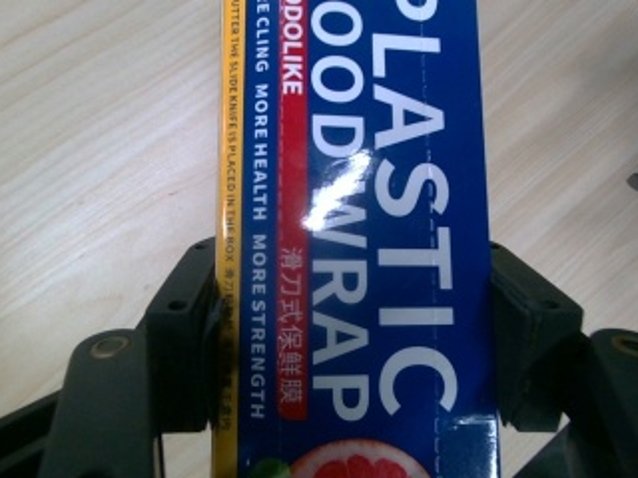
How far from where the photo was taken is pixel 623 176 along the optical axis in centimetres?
29.0

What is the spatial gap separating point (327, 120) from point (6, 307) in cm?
20.6

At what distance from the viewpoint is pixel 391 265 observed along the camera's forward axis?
0.085 metres

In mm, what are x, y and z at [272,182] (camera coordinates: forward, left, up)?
(85, 9, 11)

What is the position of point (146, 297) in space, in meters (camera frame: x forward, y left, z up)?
(0.223, 0.091, -0.031)

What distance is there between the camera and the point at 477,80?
0.094 m

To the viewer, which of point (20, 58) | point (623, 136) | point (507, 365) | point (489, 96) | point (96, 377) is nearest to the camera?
point (96, 377)

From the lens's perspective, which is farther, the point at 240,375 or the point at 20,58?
the point at 20,58

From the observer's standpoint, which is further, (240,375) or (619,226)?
(619,226)

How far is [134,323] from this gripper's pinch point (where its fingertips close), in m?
0.153

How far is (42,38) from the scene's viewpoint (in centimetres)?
20.8

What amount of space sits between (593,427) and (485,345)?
22 millimetres

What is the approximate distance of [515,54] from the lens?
0.270 meters

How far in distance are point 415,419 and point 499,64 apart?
25.0cm

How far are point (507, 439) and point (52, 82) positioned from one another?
32.7 centimetres

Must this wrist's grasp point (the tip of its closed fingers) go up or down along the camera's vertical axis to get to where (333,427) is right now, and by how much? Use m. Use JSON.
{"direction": "down", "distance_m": 0.027}

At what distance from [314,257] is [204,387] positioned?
0.101 ft

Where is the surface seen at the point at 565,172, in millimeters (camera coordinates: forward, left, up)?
(280, -156, 42)

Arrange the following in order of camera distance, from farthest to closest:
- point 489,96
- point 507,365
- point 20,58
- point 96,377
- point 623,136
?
point 623,136 → point 489,96 → point 20,58 → point 507,365 → point 96,377

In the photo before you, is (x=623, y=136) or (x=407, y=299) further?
(x=623, y=136)

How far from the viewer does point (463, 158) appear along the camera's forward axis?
0.091 m

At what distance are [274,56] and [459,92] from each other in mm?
40

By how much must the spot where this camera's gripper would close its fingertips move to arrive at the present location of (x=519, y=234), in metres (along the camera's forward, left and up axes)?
(0.160, -0.120, 0.011)

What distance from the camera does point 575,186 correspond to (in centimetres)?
28.2

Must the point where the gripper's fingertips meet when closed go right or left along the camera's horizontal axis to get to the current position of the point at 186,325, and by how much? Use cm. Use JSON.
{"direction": "left", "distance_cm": 2.6}

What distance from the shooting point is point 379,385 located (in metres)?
0.081

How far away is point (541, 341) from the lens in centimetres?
7.4
